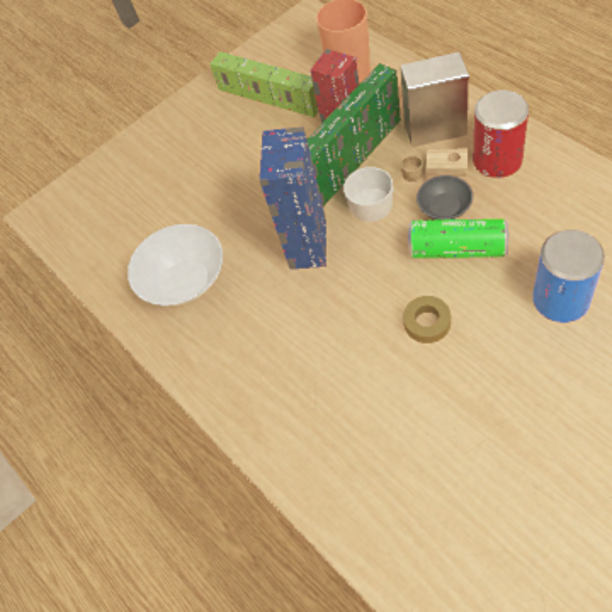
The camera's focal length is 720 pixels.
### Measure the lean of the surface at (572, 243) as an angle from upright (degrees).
90 deg

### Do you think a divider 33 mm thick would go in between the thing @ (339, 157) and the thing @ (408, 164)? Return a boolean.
True

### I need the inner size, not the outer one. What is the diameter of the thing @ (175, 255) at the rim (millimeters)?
134 mm

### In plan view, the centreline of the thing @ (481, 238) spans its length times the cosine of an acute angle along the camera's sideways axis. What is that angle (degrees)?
6 deg

